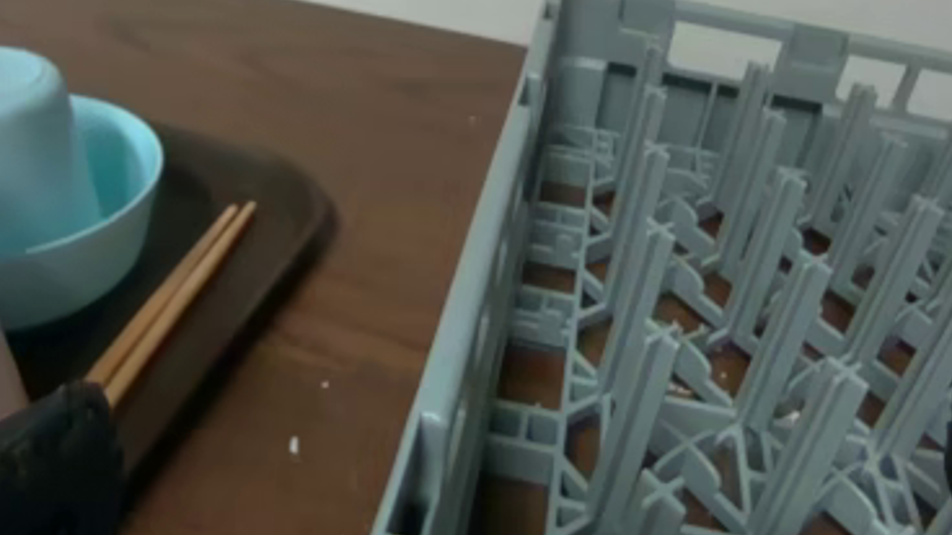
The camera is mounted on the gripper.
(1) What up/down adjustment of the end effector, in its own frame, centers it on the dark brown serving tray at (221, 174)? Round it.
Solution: 11 cm down
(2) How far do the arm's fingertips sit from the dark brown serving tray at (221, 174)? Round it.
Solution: approx. 35 cm
